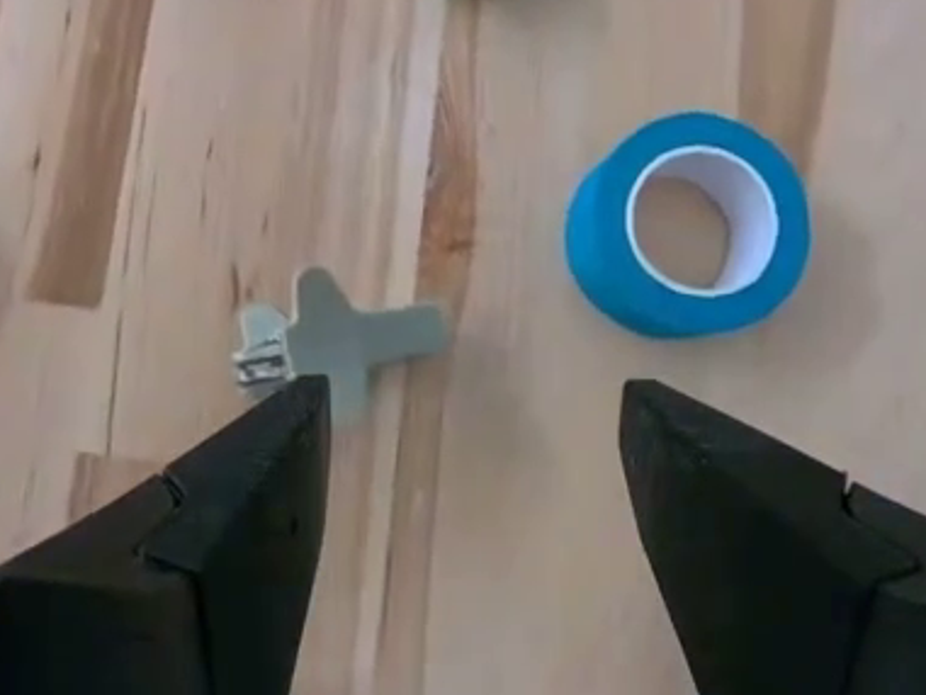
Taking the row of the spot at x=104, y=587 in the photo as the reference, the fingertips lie above it.
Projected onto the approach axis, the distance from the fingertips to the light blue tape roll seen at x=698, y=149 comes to 121 millimeters.
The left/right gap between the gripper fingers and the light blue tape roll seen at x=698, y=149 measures 70 millimeters to the right.
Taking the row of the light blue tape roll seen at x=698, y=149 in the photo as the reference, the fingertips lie below it.
